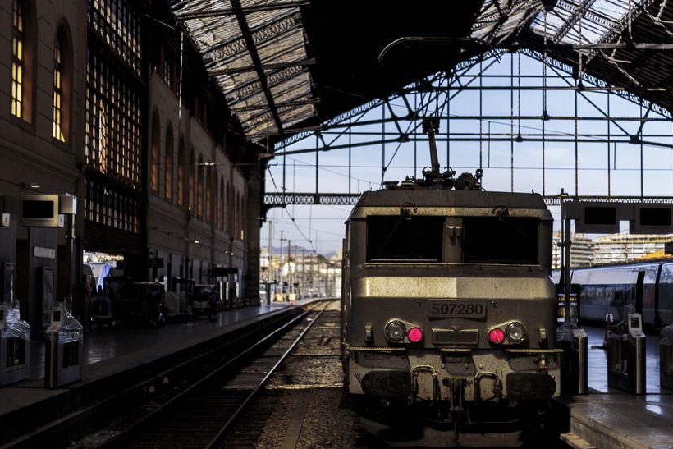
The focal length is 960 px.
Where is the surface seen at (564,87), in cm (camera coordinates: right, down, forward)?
(1151, -692, 4843)

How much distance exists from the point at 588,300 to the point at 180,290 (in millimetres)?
18790

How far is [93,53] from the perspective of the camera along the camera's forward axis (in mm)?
29779

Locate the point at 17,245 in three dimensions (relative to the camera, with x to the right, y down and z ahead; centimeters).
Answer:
(-810, 54, 2450)

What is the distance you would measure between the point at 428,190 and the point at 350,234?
1073 mm

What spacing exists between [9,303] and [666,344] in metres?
10.3

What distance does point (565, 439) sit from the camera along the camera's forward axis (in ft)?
38.3

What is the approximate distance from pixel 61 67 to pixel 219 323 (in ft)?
51.7

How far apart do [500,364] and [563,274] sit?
1405cm

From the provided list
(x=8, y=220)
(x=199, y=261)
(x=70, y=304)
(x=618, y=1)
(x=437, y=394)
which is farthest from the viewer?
(x=199, y=261)

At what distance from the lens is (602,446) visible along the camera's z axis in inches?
421

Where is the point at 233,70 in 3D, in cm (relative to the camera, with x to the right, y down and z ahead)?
(-412, -617, 3848)

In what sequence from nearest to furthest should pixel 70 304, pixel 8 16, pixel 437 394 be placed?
1. pixel 437 394
2. pixel 8 16
3. pixel 70 304

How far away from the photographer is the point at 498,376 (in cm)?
1040

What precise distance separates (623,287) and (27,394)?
99.9ft

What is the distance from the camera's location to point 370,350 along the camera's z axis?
1050 cm

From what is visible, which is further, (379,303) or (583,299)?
(583,299)

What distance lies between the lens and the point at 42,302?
2510 centimetres

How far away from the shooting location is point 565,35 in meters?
49.4

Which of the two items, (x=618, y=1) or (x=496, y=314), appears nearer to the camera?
(x=496, y=314)

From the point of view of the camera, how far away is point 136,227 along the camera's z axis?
3660 cm

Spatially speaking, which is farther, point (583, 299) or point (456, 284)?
point (583, 299)

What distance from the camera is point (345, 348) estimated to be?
11.2m
